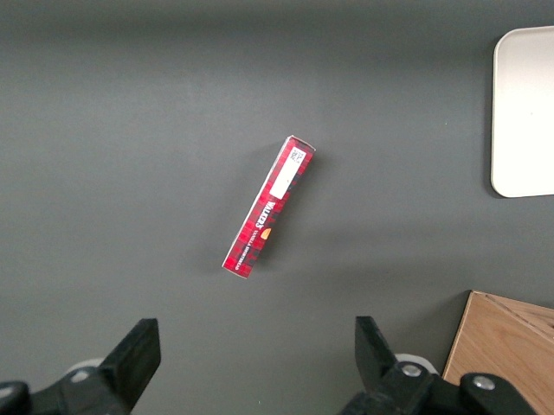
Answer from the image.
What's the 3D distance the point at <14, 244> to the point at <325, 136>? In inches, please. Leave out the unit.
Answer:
21.5
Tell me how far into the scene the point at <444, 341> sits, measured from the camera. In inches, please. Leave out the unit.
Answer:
23.5
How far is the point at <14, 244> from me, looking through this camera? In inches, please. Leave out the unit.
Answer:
21.9
